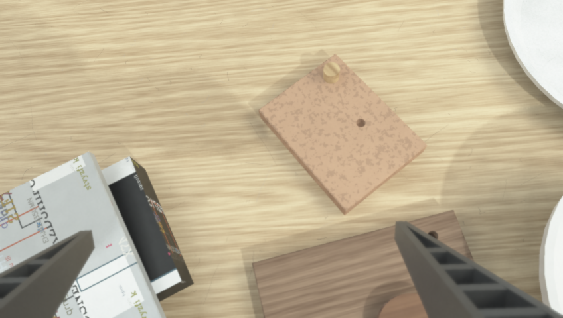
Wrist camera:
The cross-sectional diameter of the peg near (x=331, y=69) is 8 mm.
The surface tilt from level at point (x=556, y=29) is 0 deg.
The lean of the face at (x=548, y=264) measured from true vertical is 90 deg.
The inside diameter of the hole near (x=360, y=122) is 4 mm.
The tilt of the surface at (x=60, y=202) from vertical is 82 deg.
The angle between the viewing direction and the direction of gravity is 20 deg.
